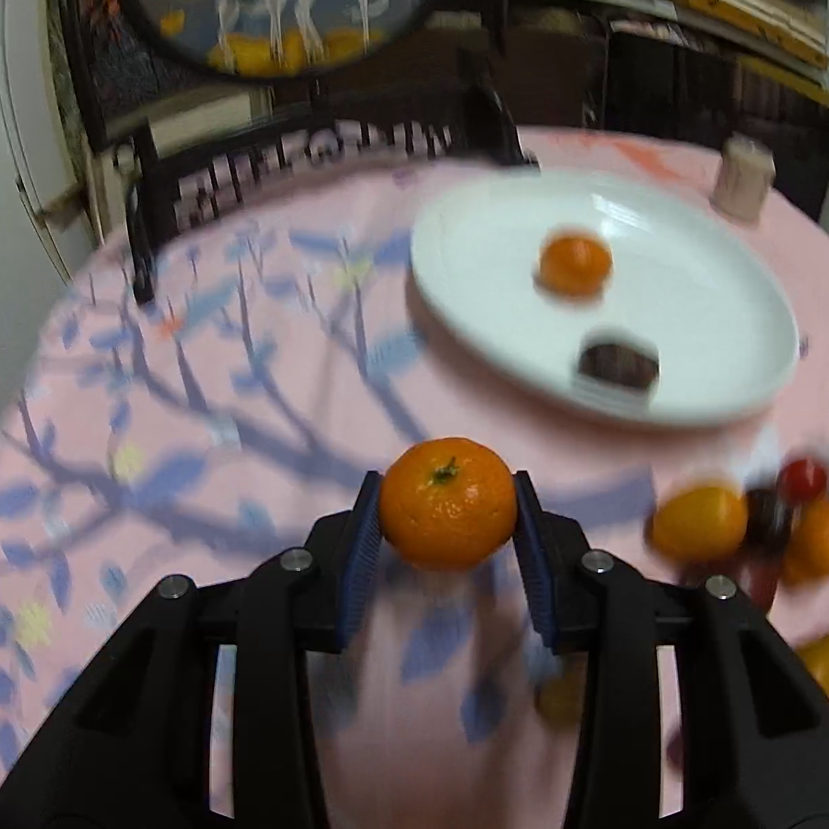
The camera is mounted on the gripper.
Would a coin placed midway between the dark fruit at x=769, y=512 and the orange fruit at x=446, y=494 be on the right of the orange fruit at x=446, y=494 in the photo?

Yes

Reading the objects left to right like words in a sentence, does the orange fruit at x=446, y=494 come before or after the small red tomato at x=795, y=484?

Before

